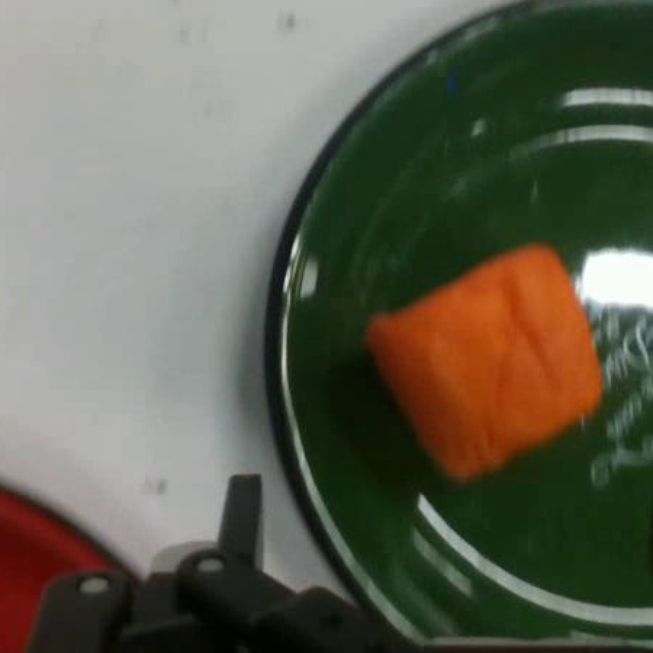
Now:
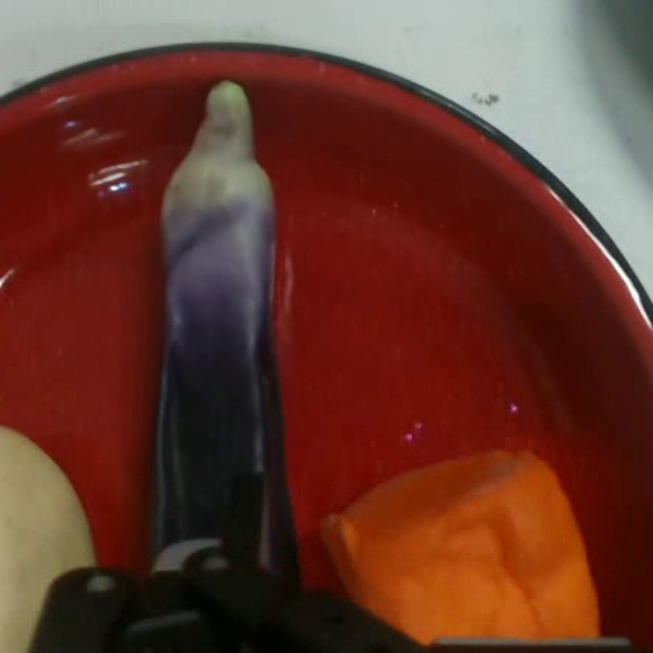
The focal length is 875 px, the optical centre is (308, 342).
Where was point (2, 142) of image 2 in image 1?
out of view
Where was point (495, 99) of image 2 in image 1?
[162, 486]
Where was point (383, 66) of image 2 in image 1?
[71, 450]
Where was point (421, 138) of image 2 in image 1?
[60, 559]
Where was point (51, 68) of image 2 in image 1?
out of view
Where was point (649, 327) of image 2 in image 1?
out of view
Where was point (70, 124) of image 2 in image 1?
out of view
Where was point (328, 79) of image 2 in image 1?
out of view
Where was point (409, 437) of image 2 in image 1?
out of view
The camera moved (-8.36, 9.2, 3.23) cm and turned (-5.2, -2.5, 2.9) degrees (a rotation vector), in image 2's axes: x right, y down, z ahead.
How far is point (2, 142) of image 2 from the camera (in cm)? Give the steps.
Same point in image 1: out of view, so can't triangulate
Depth by eye ≈ 23.1 cm
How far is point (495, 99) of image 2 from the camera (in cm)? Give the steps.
Same point in image 1: (162, 486)
Lens distortion: small
Corrected for the turn = (162, 486) rotated by (5.2, 2.5, -2.9) degrees = (208, 411)
Disparity in y = 411 − 99 = 312 px
Pixels from centre = 411 − 342 = 69 px
Depth = (focal length × move down − pixels from centre × move ahead) ÷ disparity = (875 × 9.2 − 69 × 3.23) ÷ 312 = (8050 − 222.87) ÷ 312 = 7827.13 ÷ 312 = 25.1 cm
